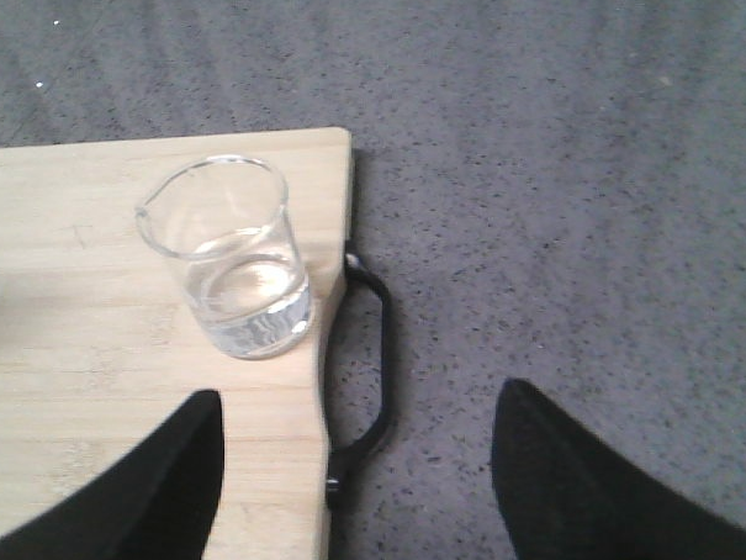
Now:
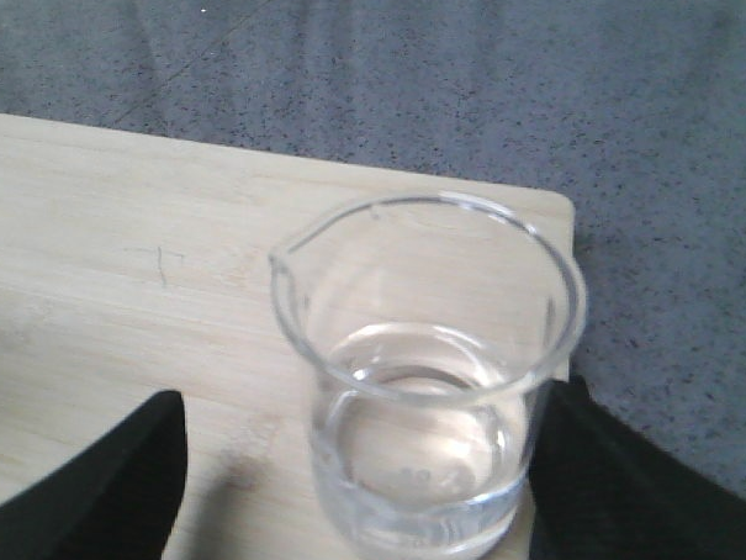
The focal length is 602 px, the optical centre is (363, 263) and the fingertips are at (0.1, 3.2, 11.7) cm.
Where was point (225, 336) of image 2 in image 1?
[131, 268]
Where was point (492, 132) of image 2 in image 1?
[305, 86]
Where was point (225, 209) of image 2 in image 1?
[113, 188]
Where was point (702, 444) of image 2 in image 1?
[431, 263]
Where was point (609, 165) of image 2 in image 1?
[387, 95]
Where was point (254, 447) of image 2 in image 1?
[163, 322]
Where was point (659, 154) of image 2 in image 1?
[421, 79]
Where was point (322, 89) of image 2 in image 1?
[171, 75]
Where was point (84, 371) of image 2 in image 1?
[47, 309]
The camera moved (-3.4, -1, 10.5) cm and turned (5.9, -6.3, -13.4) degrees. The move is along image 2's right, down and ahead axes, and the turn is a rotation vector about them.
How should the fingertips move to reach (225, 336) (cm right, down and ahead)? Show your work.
Match in image 1: (131, 268)
Lens distortion: small
Without the rotation = (131, 268) rotated by (-5.9, 6.3, 13.4) degrees = (201, 284)
Parallax in y = 284 - 336 = -52 px
Pixels from centre = 284 - 263 = 21 px
Depth = (focal length * move down - pixels from centre * move ahead) / parallax = (602 * (-1) - 21 * 10.5) / (-52) = (-602 - 220.5) / (-52) = -822.5 / (-52) = 15.8 cm
Right of the camera = (x - centre x) * depth / focal length = (225 - 363) * 15.8 / 602 = -3.6 cm
Down from the camera = (y - centre y) * depth / focal length = (336 - 263) * 15.8 / 602 = 1.9 cm
From the fingertips = (right, down, depth) - fingertips = (-3.6, 1.9, 15.8) - (0.1, 3.2, 11.7) = (-3.7, -1.3, 4.1) cm
Between the fingers? no
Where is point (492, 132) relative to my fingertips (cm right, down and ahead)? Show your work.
Match in image 1: (305, 86)
Lens distortion: small
Without the rotation = (305, 86) rotated by (-5.9, 6.3, 13.4) degrees = (406, 151)
Parallax in x = 406 - 492 = -86 px
Pixels from centre = 406 - 363 = 43 px
Depth = (focal length * move right - pixels from centre * move ahead) / parallax = (602 * (-3.4) - 43 * 10.5) / (-86) = (-2046.8 - 451.5) / (-86) = -2498.3 / (-86) = 29.1 cm
Right of the camera = (x - centre x) * depth / focal length = (492 - 363) * 29.1 / 602 = 6.2 cm
Down from the camera = (y - centre y) * depth / focal length = (132 - 263) * 29.1 / 602 = -6.3 cm
From the fingertips = (right, down, depth) - fingertips = (6.2, -6.3, 29.1) - (0.1, 3.2, 11.7) = (6.1, -9.5, 17.4) cm
Between the fingers? no
